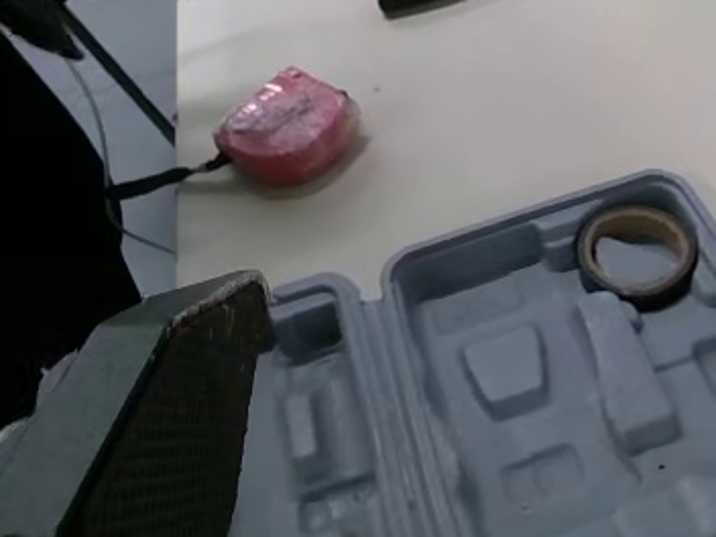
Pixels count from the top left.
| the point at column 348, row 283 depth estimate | 298mm |
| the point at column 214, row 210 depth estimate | 376mm |
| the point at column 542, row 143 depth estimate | 344mm |
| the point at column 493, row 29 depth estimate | 405mm |
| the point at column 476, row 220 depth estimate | 325mm |
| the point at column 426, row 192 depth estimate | 344mm |
